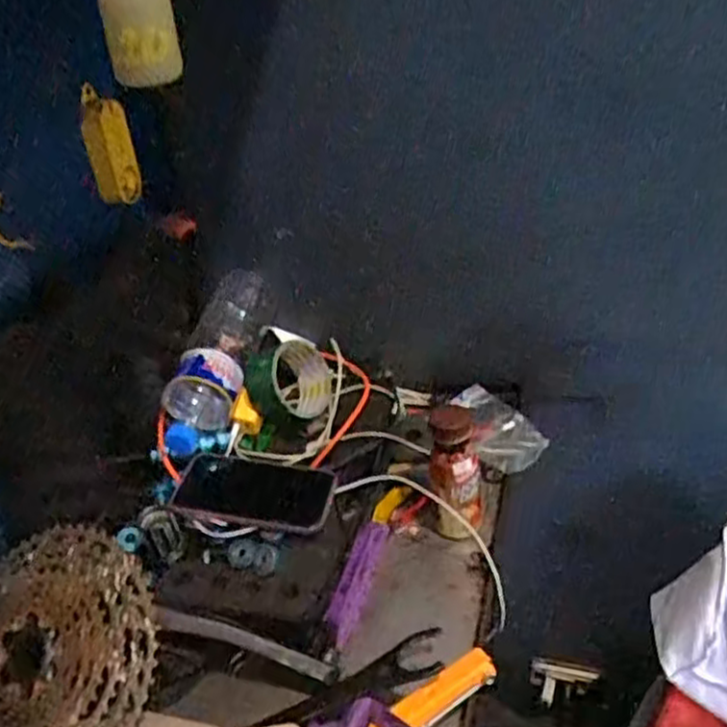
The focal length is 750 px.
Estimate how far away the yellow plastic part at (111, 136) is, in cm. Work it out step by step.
Edges: (88, 82), (120, 204)
Actual span ~ 13.2 cm
Span in the image = sqrt((120 - 88)**2 + (204 - 82)**2) = 126 px
Distance from the camera = focal length * actual span / span in the image = 750 * 13.2 / 126 = 78.6 cm
